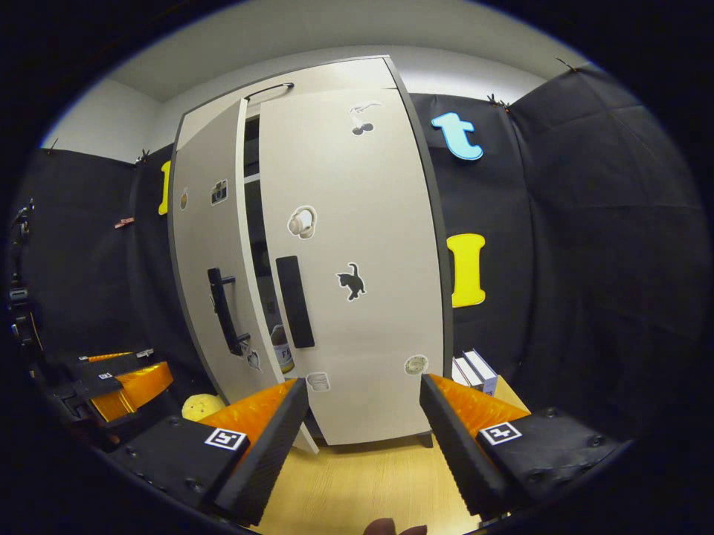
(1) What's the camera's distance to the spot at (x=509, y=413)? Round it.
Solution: 7 cm
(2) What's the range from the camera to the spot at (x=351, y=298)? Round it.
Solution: 38 cm
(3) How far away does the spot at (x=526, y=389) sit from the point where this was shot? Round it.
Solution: 81 cm
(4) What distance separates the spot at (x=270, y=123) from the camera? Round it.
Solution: 36 cm
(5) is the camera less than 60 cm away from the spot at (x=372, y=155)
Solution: yes
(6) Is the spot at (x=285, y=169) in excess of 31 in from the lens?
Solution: no
